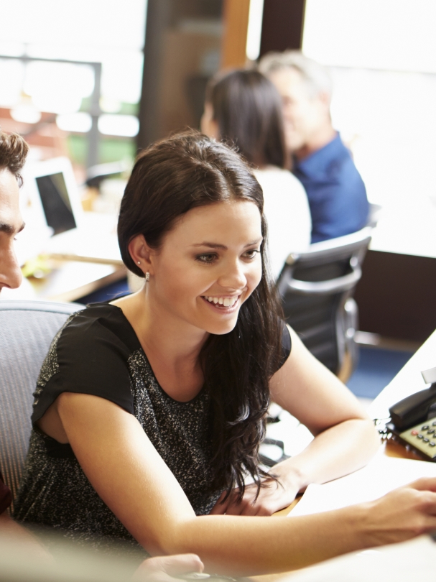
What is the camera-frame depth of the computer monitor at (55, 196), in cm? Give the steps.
Edges: (40, 161), (57, 234)
Actual size parallel to the image plane ≈ 29.1 cm
Size in the image = √((57 - 40)² + (234 - 161)²) = 75 px
Focal length ≈ 850 px
Distance = focal length × actual size / size in the image = 850 × 29.1 / 75 = 329.8 cm
